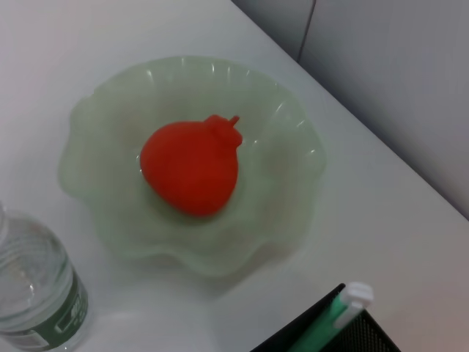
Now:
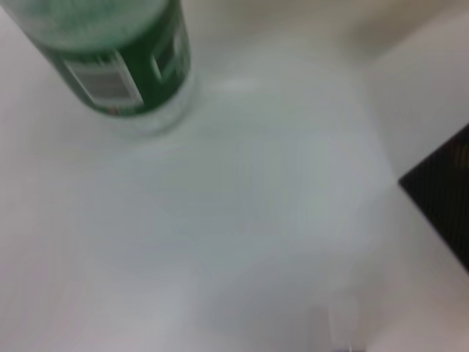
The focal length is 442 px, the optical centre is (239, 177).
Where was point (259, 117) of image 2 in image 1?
[136, 341]
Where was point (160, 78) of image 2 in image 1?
[60, 331]
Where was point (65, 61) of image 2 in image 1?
[0, 334]
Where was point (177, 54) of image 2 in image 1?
[74, 315]
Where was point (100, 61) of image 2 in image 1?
[21, 333]
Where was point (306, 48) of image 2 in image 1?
[173, 289]
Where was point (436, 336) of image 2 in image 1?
out of view
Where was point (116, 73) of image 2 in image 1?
[31, 336]
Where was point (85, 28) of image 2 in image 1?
[13, 322]
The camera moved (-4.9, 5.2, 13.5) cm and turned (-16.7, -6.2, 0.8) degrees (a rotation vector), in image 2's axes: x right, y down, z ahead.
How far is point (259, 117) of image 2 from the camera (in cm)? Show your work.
Match in image 1: (136, 341)
Lens distortion: small
With the camera's turn undone = (136, 341) rotated by (16.7, 6.2, -0.8) degrees = (192, 204)
Disparity in y = 204 − 117 = 87 px
Pixels from centre = 204 − 177 = 27 px
Depth = (focal length × move down − pixels from centre × move ahead) / disparity = (442 × 5.2 − 27 × 13.5) / 87 = (2298.4 − 364.5) / 87 = 1933.9 / 87 = 22.2 cm
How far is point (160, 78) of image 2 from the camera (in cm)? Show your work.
Match in image 1: (60, 331)
Lens distortion: small
With the camera's turn undone = (60, 331) rotated by (16.7, 6.2, -0.8) degrees = (123, 195)
Disparity in y = 195 − 78 = 117 px
Pixels from centre = 195 − 177 = 18 px
Depth = (focal length × move down − pixels from centre × move ahead) / disparity = (442 × 5.2 − 18 × 13.5) / 117 = (2298.4 − 243) / 117 = 2055.4 / 117 = 17.6 cm
